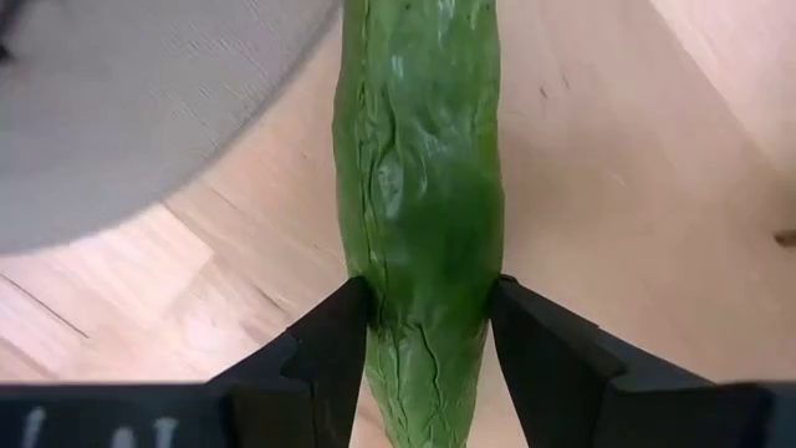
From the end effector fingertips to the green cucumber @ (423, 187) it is 3.5 cm.
